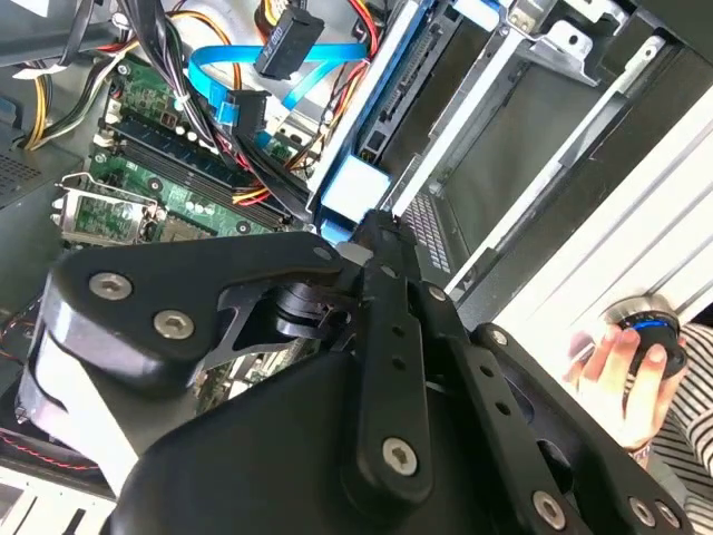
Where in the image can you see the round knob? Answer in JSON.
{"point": [652, 328]}
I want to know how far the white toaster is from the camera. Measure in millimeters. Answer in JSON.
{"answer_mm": null}
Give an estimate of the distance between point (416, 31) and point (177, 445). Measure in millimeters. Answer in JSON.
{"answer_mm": 172}
